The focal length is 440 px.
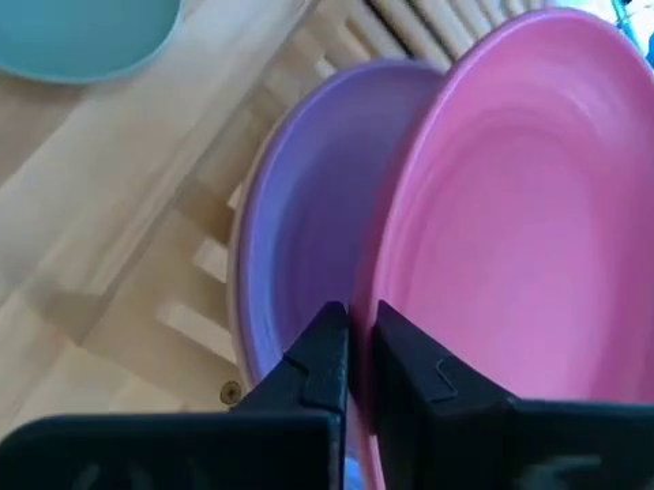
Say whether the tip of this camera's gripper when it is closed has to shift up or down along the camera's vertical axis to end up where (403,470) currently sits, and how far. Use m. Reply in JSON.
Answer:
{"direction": "down", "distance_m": 0.017}

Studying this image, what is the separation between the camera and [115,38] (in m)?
0.31

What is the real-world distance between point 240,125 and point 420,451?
0.494 ft

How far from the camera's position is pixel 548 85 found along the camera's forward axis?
15.2 cm

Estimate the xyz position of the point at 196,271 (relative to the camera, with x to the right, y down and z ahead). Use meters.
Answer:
(-0.049, 0.010, 0.165)

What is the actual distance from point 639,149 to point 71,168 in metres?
0.32

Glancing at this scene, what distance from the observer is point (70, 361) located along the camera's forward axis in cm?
28.1

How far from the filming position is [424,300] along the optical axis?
13.4 cm

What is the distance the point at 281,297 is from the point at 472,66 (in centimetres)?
9.8

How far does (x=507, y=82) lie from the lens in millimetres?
141

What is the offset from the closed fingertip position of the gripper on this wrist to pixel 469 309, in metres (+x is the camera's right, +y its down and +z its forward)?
(0.039, 0.002, 0.036)

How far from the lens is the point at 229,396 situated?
0.17 meters

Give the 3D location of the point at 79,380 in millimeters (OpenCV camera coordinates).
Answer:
(-163, 89, 283)

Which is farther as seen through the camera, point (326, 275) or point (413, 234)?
point (326, 275)

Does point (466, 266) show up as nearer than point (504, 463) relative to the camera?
No

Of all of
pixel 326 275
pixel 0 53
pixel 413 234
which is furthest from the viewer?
pixel 0 53

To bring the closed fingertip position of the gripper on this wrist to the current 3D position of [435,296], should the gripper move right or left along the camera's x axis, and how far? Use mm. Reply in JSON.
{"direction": "right", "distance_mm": 26}

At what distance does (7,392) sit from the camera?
259 millimetres

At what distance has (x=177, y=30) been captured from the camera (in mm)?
343

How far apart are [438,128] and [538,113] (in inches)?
2.11

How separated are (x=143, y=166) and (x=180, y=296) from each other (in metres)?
0.19

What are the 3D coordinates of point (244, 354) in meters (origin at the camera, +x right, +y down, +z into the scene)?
(-0.027, 0.036, 0.143)

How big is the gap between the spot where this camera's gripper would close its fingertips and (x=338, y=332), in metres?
0.03

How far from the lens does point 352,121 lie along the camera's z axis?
0.623ft

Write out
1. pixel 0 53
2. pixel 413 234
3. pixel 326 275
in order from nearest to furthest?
pixel 413 234 → pixel 326 275 → pixel 0 53

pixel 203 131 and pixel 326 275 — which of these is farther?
pixel 203 131

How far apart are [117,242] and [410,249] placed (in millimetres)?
244
